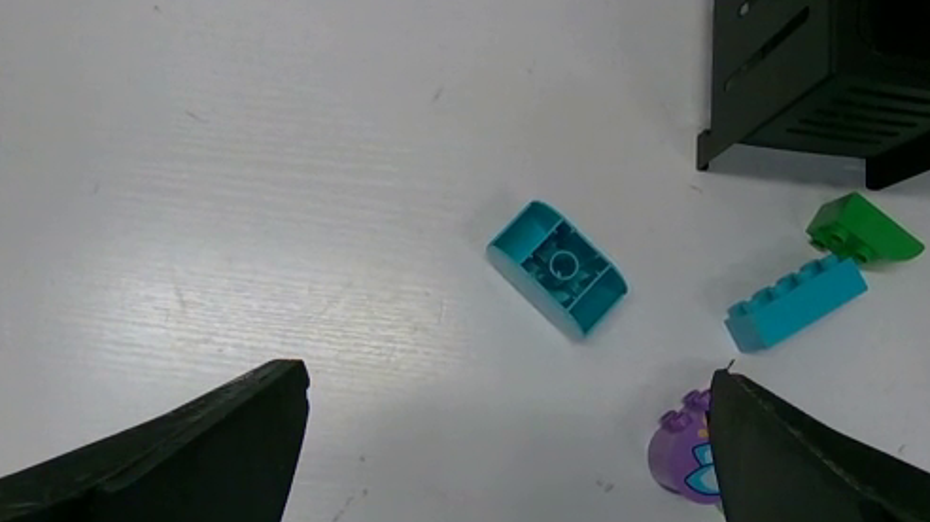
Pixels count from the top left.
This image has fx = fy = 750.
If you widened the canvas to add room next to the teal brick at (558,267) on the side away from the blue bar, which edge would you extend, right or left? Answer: left
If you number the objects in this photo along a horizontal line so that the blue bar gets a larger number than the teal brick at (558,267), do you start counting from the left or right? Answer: left
